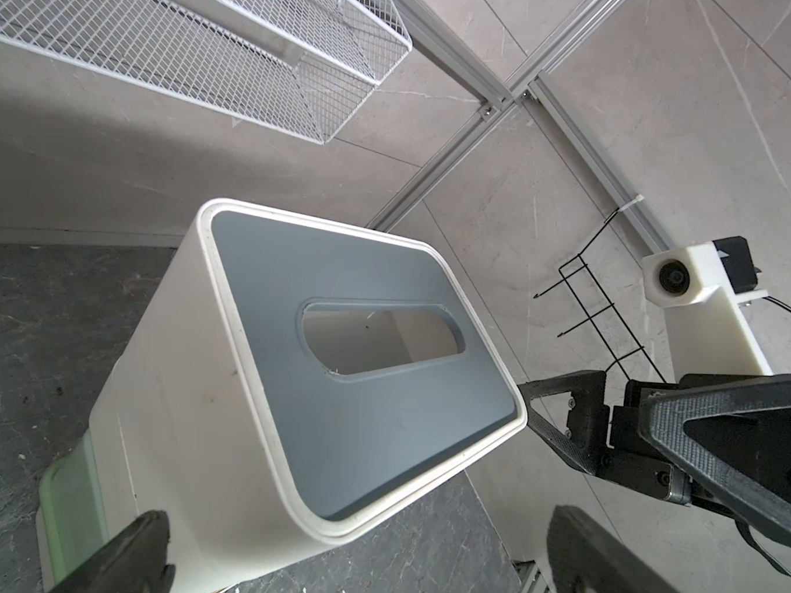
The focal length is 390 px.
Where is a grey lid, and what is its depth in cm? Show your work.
Position in the image: (368, 427)
Edge pixels: (277, 219), (422, 471)
Size in the image = sqrt((422 - 277)**2 + (471 - 219)**2) = 291 px
True size ~ 11.3 cm
Depth = focal length * true size / size in the image = 390 * 11.3 / 291 = 15.1 cm
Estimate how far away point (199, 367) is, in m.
0.136
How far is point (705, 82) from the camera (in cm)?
56.2
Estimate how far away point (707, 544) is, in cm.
60.3
